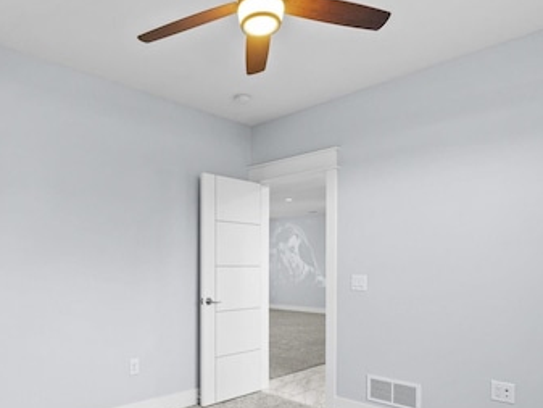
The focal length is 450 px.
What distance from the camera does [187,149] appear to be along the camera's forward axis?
3.90m

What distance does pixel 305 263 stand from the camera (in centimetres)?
1113

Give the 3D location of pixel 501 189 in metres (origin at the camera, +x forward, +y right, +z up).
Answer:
(3.12, 1.41, 0.07)

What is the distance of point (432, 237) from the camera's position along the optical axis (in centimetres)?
336

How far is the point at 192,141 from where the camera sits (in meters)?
3.95

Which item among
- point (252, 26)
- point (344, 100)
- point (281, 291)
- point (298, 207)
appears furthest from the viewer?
point (281, 291)

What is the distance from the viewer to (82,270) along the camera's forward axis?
301cm

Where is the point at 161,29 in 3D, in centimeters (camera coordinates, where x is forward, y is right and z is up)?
(208, -51, 78)

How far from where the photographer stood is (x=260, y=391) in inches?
161

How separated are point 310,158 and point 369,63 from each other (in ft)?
3.06

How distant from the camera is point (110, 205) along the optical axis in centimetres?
323

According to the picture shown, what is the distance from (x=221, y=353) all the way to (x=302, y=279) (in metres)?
7.38

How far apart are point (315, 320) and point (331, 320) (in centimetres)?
562

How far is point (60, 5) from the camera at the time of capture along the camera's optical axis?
242 centimetres

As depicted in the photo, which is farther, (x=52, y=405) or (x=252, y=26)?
(x=52, y=405)

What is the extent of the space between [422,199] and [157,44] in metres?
2.10

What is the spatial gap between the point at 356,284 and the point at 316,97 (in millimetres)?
1557

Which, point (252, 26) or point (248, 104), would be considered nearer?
point (252, 26)

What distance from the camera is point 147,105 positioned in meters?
3.61

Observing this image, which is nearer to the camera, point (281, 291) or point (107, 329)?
point (107, 329)

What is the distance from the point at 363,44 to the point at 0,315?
2.84 m

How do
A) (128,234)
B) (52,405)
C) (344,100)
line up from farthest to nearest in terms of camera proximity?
(344,100), (128,234), (52,405)

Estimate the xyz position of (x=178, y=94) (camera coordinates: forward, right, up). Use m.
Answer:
(3.69, -0.78, 0.87)
